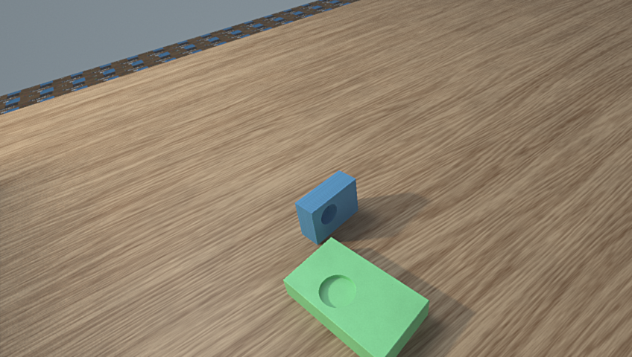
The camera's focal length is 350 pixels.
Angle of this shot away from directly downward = 51°
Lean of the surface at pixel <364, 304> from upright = 90°
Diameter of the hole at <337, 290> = 2.9 cm
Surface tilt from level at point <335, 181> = 0°
